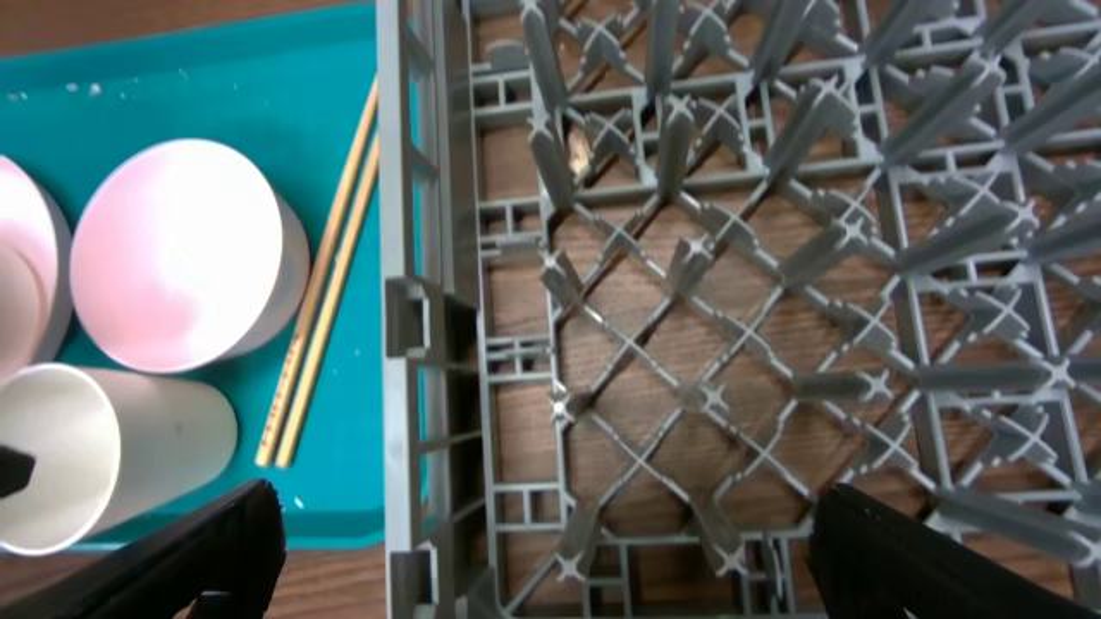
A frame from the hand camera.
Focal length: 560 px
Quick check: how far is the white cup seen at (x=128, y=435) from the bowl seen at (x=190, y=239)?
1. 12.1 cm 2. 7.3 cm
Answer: 1. 12.1 cm
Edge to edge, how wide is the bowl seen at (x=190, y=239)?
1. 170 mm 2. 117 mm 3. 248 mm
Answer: 2. 117 mm
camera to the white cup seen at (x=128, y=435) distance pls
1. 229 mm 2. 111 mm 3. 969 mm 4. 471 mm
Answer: 1. 229 mm
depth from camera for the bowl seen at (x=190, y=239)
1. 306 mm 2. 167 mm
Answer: 1. 306 mm
